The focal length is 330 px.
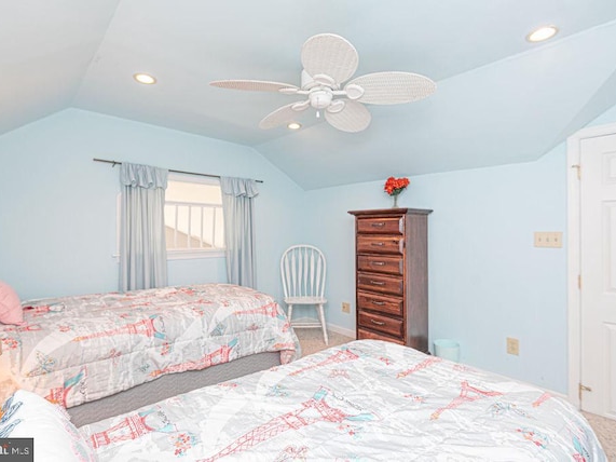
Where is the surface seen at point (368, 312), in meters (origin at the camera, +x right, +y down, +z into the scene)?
(0.61, 0.83, 3.38)

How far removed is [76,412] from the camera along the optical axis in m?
1.91

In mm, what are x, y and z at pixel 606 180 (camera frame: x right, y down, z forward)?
(2072, -349, 2327)

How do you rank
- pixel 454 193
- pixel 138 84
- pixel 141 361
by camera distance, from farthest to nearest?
pixel 454 193 → pixel 138 84 → pixel 141 361

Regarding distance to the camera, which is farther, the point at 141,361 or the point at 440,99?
the point at 440,99

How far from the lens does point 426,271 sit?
3.41 meters

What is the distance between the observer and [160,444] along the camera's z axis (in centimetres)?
96

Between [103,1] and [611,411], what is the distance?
3946mm

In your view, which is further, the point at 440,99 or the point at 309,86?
the point at 440,99

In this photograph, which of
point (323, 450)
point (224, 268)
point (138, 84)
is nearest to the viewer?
point (323, 450)

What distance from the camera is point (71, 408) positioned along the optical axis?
1.89 m

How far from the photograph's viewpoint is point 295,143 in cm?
394

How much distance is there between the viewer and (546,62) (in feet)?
6.87

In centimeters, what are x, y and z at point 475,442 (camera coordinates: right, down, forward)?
(48, 60, 96)

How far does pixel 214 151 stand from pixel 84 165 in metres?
1.35

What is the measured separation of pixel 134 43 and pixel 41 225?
1900 millimetres

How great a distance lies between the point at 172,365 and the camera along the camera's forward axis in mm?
2261

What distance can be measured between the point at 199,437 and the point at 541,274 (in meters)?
2.80

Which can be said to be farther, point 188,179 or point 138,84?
point 188,179

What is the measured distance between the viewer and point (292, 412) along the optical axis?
113 centimetres

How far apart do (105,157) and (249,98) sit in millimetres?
1597

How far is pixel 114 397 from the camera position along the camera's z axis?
6.74 feet

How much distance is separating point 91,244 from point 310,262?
2.58 metres
